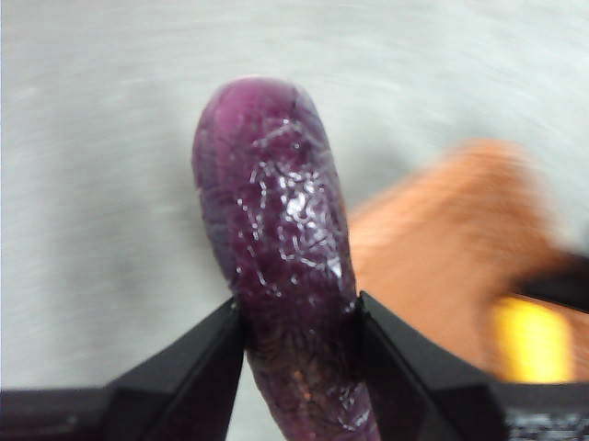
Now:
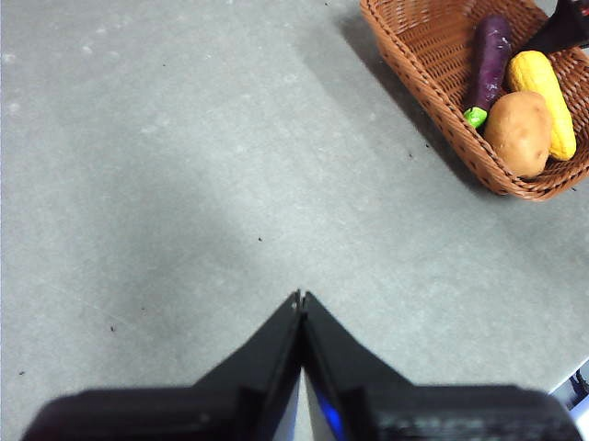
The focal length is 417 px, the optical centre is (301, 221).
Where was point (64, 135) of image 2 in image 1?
[77, 199]
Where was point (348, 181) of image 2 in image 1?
hidden
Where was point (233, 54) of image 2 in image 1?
hidden
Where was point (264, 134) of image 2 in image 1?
hidden
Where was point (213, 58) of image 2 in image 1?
hidden
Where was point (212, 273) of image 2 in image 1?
hidden
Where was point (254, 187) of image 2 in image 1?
hidden
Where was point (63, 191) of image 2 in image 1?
[67, 269]
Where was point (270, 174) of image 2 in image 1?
hidden
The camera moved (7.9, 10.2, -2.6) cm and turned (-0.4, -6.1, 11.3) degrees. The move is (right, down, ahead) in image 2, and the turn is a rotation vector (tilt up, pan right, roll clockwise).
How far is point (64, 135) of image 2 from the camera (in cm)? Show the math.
Match in image 1: (77, 199)
Lens distortion: small
With the camera's turn undone = (77, 199) rotated by (0.4, 6.1, -11.3) degrees = (131, 235)
Disparity in y = 235 - 135 = 100 px
Pixels from centre = 235 - 221 = 14 px
Depth = (focal length * move down - pixels from centre * move ahead) / disparity = (417 * 10.2 - 14 * (-2.6)) / 100 = (4253.4 - (-36.4)) / 100 = 4289.8 / 100 = 42.9 cm
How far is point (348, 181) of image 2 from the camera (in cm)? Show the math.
Match in image 1: hidden, so can't triangulate
Depth by eye: about 43.5 cm
